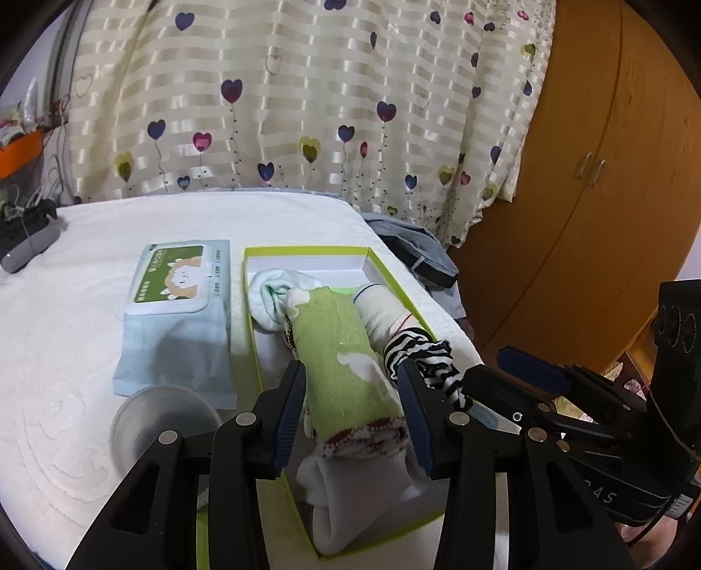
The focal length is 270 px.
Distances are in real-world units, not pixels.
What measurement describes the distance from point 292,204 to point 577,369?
1.518 feet

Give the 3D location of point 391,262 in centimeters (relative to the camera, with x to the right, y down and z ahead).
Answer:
(5.8, -4.9, 38.2)

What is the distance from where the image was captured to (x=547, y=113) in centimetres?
55.7

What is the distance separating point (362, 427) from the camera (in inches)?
4.30

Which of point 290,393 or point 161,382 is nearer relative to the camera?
point 290,393

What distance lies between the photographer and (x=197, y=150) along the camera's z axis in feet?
1.611

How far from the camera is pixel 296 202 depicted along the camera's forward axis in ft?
1.502

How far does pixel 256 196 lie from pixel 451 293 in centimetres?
52.8

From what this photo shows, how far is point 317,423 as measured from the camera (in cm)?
11.4

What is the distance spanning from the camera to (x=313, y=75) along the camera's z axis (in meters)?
0.479

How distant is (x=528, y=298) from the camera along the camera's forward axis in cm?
78.6

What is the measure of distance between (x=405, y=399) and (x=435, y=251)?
2.223 feet

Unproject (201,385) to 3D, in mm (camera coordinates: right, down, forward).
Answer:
(-93, 55, 144)

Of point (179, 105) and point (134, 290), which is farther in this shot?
point (179, 105)

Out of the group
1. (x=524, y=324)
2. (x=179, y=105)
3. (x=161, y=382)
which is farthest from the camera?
(x=524, y=324)

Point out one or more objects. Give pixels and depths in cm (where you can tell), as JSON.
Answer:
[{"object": "green rolled sock", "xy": [339, 355], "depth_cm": 13.9}, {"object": "clear plastic cup", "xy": [161, 425]}, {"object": "shallow green-rimmed box", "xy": [306, 251], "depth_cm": 30.0}]

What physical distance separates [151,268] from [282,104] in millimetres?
532

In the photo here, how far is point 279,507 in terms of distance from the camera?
0.129 metres
